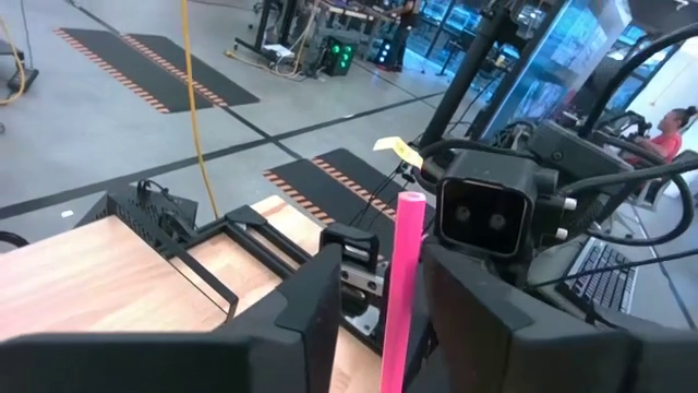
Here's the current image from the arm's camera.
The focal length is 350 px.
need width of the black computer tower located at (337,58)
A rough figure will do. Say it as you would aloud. Thirty-six centimetres.
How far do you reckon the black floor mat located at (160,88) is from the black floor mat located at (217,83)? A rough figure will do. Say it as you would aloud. Fifty-six centimetres.
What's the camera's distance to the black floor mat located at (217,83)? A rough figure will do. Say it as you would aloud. Three hundred twenty-six centimetres.
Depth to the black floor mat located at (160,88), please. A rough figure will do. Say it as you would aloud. Two hundred eighty-one centimetres.
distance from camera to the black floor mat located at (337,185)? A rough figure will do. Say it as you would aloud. Two hundred fifty-nine centimetres.
